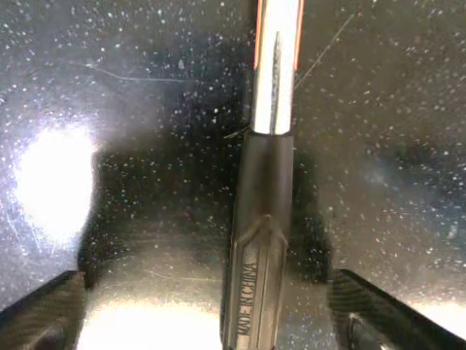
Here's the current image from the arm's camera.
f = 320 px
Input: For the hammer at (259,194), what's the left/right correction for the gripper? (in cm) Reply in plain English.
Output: The side offset from the fingertips to the hammer at (259,194) works out to 1.3 centimeters right.
